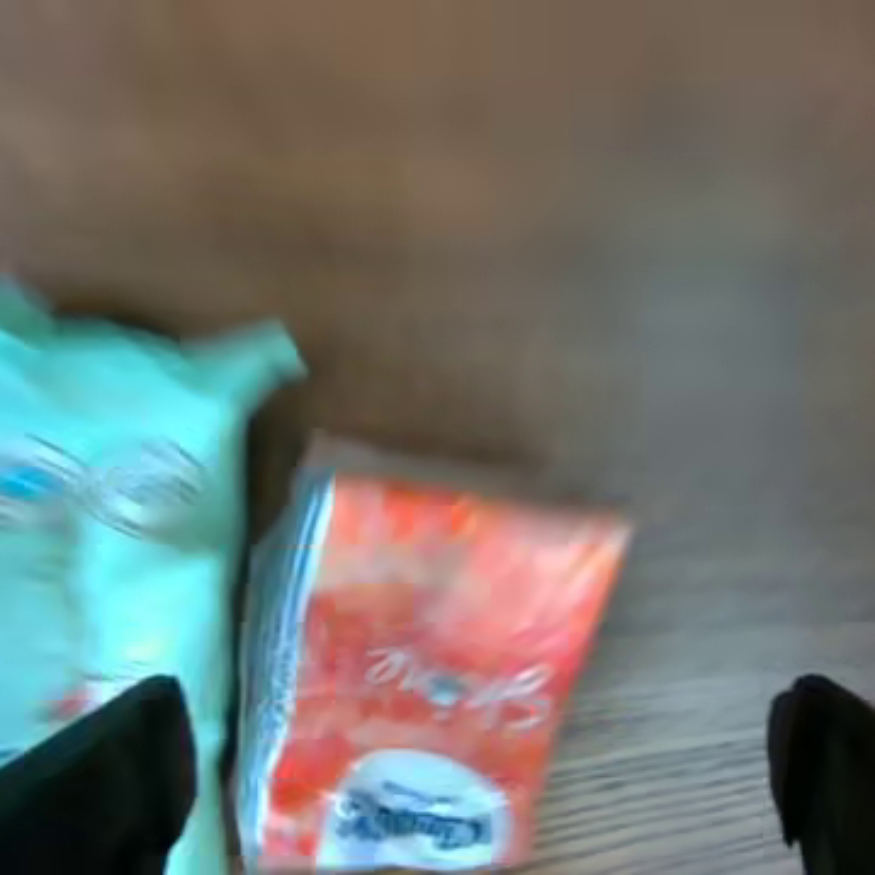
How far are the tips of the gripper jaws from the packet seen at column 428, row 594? Around 1.3 inches, I'd say.
